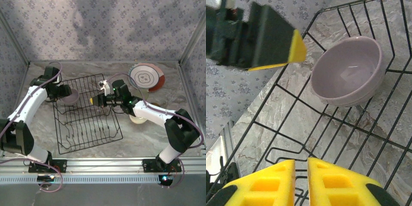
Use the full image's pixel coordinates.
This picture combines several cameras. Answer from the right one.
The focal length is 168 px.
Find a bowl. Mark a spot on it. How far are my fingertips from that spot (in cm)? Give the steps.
Where the fingertips would meet: at (301, 166), depth: about 9.3 cm
Bowl: at (348, 70), depth: about 29.7 cm
Ahead = object depth - fingertip depth = 29.7 - 9.3 = 20.4 cm
Right of the fingertips: about 8.6 cm
Down from the fingertips: about -9.2 cm
Total distance = sqrt(ahead^2 + right^2 + down^2) = sqrt(20.4^2 + 8.6^2 + (-9.2)^2) = 24.0 cm
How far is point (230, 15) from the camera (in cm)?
16.0
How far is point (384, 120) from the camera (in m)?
0.26
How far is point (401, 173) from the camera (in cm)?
21.7
